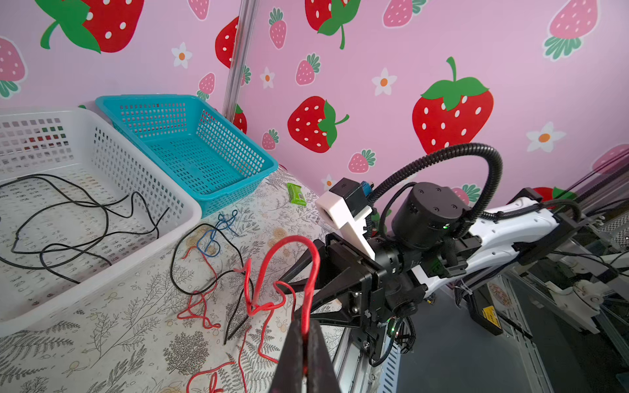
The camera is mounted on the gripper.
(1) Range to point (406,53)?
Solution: 53.6 centimeters.
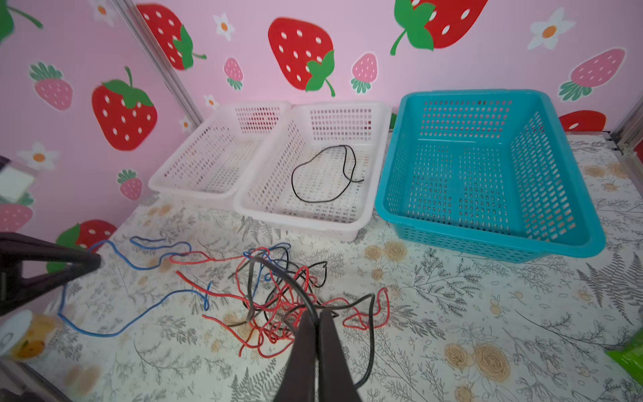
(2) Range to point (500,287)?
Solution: 34.5 centimeters.
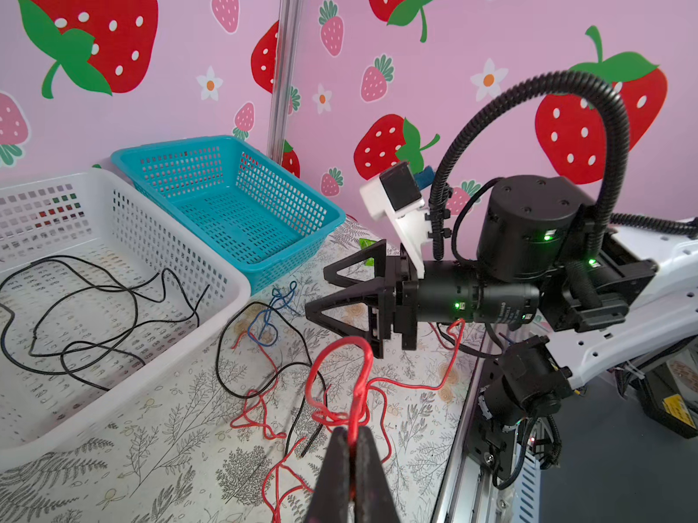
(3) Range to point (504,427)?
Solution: 43.5 centimeters.
